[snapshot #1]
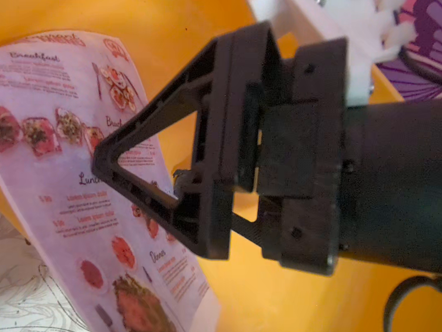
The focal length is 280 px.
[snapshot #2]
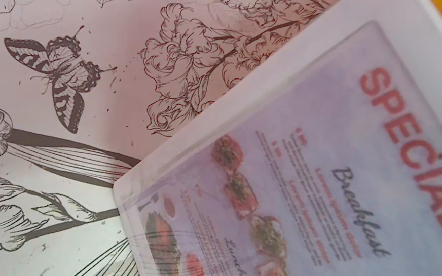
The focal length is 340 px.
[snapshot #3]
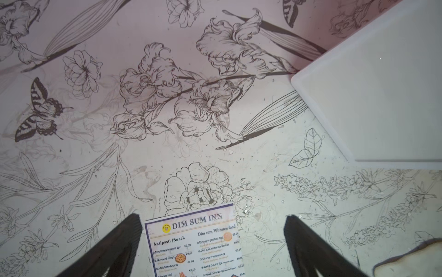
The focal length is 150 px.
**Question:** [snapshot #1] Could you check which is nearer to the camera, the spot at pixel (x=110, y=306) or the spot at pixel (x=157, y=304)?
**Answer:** Going with the spot at pixel (x=110, y=306).

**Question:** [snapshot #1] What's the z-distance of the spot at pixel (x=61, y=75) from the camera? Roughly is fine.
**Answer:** Looks like 13 cm.

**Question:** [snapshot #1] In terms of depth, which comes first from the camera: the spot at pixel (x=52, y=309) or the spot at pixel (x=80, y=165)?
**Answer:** The spot at pixel (x=80, y=165) is in front.

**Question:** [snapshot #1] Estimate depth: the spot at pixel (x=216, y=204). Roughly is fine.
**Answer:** The depth is 9 cm.

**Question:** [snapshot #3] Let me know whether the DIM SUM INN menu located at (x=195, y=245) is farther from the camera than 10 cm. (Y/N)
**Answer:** Y

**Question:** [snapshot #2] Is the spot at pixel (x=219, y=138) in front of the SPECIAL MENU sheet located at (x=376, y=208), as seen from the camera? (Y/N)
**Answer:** N

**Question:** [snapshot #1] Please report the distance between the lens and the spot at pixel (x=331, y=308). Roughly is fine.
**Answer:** 26 cm.

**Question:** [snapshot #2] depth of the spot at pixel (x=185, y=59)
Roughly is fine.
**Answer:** I'd say 32 cm.

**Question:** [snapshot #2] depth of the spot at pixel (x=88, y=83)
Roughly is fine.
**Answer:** Close to 28 cm.

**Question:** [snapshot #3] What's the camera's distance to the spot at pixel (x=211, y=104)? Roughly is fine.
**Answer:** The camera is 24 cm from the spot at pixel (x=211, y=104).

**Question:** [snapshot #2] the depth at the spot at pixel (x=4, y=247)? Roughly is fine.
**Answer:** Its depth is about 22 cm.

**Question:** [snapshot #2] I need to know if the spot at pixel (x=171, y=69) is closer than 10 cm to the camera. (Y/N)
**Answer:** N

